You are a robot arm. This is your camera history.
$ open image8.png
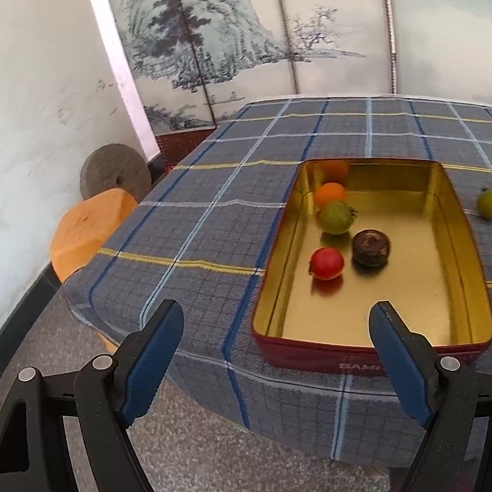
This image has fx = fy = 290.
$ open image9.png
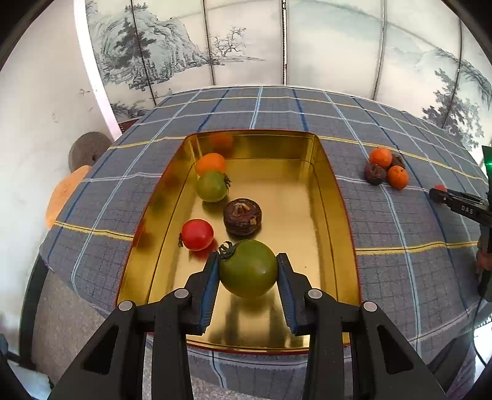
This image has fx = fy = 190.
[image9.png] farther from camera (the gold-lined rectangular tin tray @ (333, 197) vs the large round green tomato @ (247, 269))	the gold-lined rectangular tin tray
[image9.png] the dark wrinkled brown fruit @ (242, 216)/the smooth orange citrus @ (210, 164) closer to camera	the dark wrinkled brown fruit
